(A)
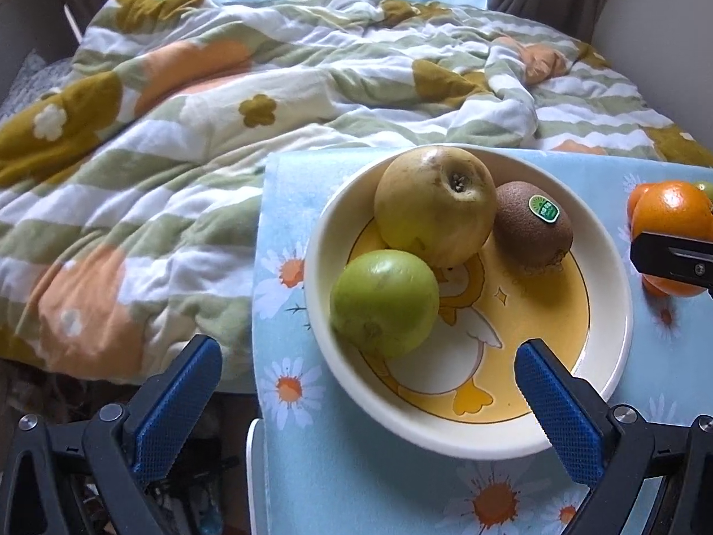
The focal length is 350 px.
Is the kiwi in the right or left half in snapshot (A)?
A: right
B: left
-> A
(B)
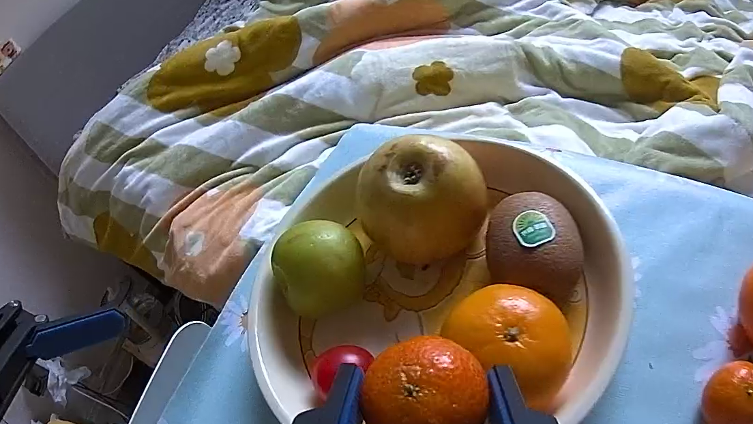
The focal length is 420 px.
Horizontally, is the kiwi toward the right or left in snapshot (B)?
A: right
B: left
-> A
